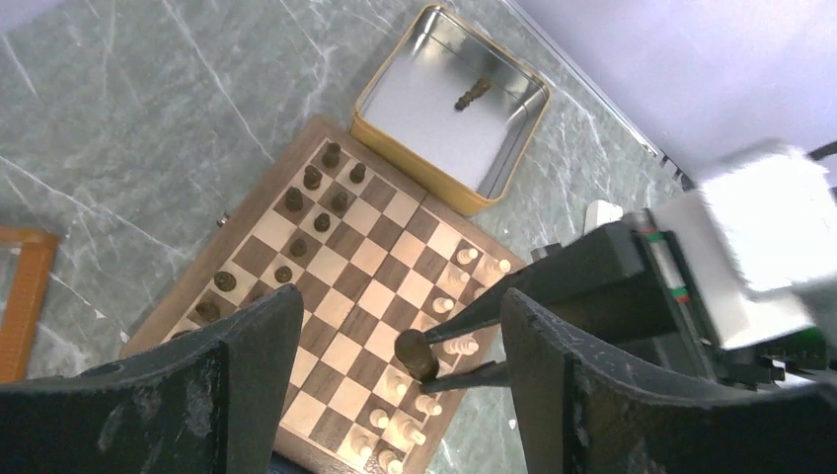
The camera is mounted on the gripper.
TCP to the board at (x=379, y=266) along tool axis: 17.1 cm
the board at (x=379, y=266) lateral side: left
